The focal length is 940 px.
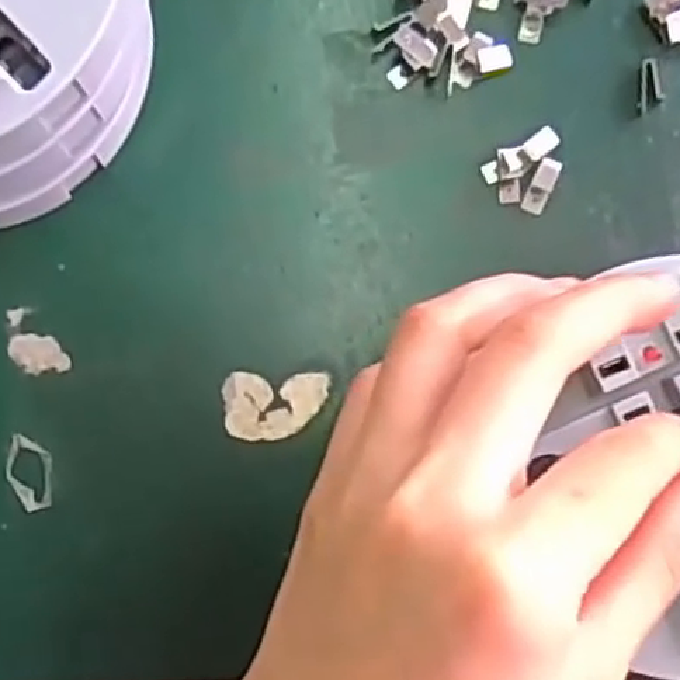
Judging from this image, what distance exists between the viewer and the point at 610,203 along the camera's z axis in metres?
0.265

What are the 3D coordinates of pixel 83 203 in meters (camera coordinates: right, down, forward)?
(-0.071, -0.037, 0.258)

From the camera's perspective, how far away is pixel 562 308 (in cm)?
19.9

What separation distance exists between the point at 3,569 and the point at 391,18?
0.182 meters

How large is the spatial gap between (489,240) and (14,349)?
0.132 metres

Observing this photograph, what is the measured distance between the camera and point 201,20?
26.7cm

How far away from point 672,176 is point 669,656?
0.411 ft

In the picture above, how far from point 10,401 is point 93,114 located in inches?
3.11

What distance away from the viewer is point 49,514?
0.246 m

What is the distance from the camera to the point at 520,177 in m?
0.265

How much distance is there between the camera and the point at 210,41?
0.876 feet

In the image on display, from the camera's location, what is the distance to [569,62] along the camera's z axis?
26.9 centimetres

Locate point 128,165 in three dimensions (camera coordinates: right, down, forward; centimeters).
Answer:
(-5.9, -4.8, 26.2)

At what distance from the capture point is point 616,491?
0.188m

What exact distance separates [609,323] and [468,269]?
6.3 centimetres

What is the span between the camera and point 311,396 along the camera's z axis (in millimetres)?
254

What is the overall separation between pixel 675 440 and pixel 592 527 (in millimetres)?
36

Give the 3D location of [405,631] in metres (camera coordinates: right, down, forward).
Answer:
(0.012, 0.055, 0.176)
